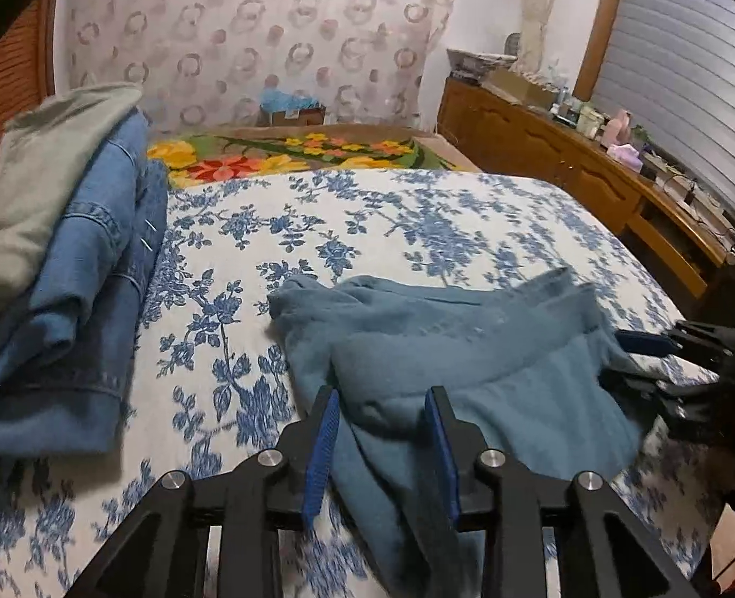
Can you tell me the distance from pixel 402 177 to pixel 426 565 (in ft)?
1.102

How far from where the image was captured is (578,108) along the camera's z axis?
1321mm

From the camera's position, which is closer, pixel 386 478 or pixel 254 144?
pixel 386 478

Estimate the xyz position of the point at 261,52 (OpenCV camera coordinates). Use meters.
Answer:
(-0.596, -1.361, 1.372)

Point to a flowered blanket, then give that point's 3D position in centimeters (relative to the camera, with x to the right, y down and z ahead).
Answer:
(294,155), at (-23.5, -45.9, 97.3)

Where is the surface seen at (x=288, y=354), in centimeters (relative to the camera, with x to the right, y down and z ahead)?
(-4.0, 2.7, 16.1)

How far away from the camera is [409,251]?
0.818 ft

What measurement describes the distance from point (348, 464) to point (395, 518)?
0.099ft

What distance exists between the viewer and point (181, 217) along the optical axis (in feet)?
0.806

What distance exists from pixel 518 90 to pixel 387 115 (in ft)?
2.714

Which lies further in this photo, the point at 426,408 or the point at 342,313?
the point at 342,313

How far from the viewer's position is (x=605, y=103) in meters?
1.248

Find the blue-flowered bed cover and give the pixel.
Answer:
[390,225]

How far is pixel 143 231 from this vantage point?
7.20 inches

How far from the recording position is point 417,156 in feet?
3.717

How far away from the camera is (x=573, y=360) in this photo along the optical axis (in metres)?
0.171

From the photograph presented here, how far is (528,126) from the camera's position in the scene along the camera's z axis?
1361 millimetres

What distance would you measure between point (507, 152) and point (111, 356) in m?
1.851

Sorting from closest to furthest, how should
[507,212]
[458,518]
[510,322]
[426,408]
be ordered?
1. [458,518]
2. [426,408]
3. [510,322]
4. [507,212]

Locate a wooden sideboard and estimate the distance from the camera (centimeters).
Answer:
[577, 171], 117.0 centimeters
